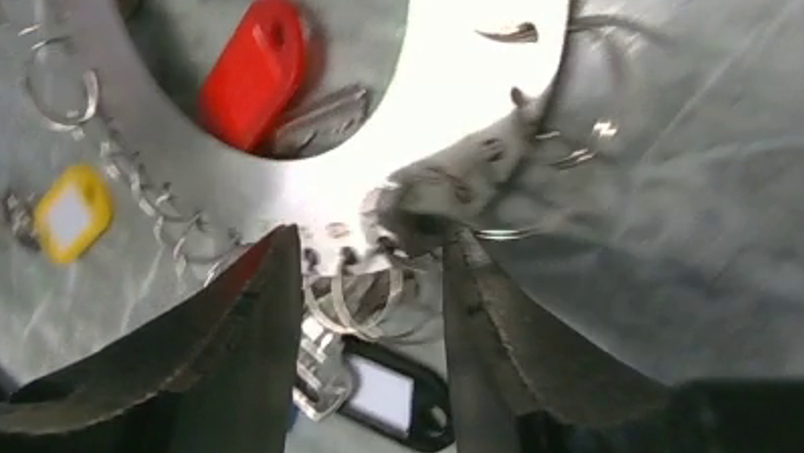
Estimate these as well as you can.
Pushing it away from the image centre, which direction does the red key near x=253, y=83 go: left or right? Left
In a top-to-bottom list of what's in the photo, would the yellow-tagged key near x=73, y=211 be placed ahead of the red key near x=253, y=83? No
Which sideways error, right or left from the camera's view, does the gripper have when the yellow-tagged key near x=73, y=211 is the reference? Right
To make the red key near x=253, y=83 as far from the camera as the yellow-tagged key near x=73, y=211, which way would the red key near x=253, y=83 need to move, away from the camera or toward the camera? Away from the camera
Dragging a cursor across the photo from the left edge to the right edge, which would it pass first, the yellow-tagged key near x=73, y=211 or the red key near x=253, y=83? The yellow-tagged key
